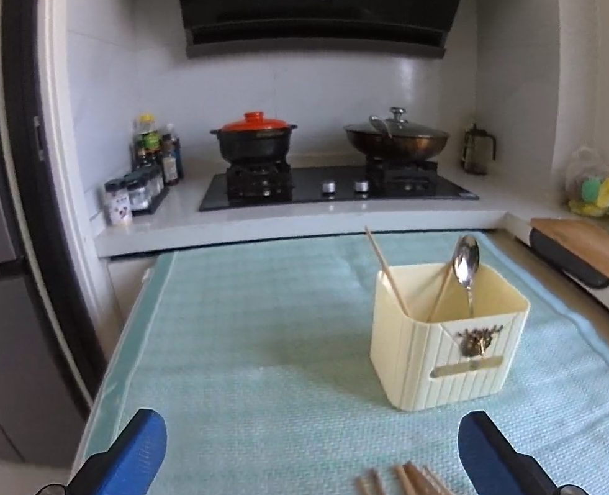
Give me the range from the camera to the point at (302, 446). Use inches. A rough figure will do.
14

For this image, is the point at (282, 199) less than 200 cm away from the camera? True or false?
true

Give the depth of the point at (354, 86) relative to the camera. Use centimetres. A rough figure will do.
130

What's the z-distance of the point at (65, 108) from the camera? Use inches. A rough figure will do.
26

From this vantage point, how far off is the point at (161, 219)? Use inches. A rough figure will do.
35

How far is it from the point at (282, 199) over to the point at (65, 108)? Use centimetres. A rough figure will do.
57

